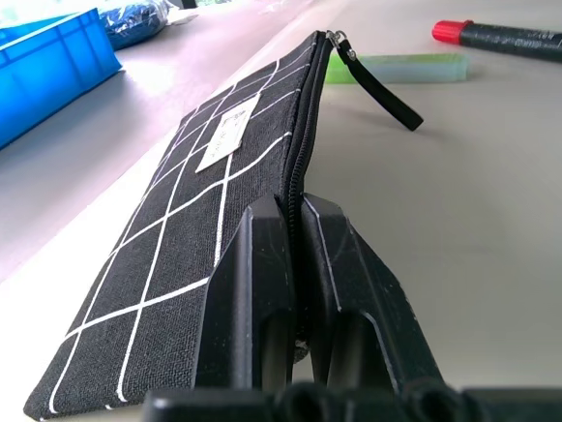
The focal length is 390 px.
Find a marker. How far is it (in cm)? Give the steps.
Position in the image: (546, 45)
Opposite edges: (498, 51), (502, 26)
Apparent span = sqrt((502 - 498)^2 + (51 - 26)^2) = 25 px
Actual span ≈ 1.8 cm
Depth = focal length * actual span / apparent span = 390 * 1.8 / 25 = 28.1 cm
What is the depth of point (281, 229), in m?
0.074
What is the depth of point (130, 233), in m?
0.191
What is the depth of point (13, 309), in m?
0.189
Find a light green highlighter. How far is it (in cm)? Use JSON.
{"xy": [445, 68], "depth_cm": 27.3}
